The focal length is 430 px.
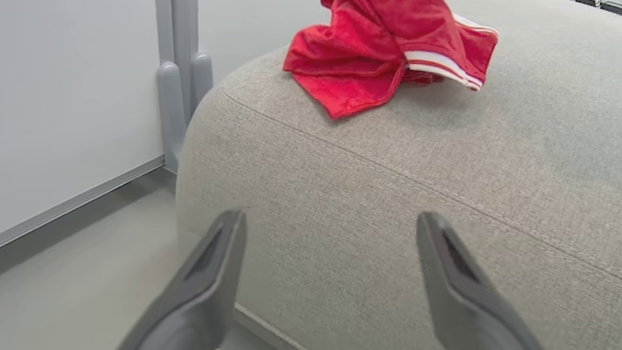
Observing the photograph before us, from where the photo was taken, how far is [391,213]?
0.32m

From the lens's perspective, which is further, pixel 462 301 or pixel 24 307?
pixel 24 307

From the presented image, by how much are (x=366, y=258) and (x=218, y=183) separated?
0.516 ft

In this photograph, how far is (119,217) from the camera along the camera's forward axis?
714 millimetres

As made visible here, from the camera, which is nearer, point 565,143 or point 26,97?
point 565,143

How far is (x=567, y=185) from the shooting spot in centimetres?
30.9

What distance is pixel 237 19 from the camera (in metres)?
0.77

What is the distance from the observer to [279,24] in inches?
34.80

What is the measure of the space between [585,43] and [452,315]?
25.86 inches

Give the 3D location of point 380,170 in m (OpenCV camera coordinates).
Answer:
(0.056, -0.004, 0.334)

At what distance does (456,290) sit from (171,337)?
0.05 meters

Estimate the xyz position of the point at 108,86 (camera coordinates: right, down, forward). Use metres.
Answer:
(-0.281, -0.124, 0.605)

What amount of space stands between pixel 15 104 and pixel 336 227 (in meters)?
0.42

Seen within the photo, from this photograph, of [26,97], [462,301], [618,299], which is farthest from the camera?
[26,97]

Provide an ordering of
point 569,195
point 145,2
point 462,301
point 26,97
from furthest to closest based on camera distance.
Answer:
point 145,2, point 26,97, point 569,195, point 462,301

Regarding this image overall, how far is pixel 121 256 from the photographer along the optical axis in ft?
2.11

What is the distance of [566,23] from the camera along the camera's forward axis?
68.0 cm

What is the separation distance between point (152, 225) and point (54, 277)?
0.537 feet

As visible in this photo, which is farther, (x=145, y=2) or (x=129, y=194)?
(x=129, y=194)

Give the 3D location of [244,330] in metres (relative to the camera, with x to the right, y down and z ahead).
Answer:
(-0.087, 0.209, 0.564)

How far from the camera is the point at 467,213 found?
30.5 cm

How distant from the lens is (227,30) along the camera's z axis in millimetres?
763

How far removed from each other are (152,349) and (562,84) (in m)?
0.48
